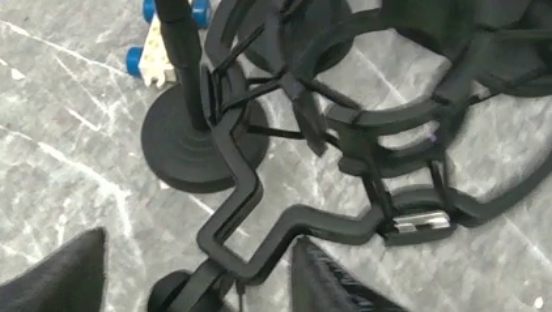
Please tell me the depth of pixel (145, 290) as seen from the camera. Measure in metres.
About 0.423 m
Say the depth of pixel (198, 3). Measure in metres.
About 0.543 m
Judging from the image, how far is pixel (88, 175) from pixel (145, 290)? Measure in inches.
About 4.6 in
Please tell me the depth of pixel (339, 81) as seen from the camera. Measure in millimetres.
About 516 mm
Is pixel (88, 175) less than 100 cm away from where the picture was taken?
Yes
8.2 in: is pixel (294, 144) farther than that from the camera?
Yes
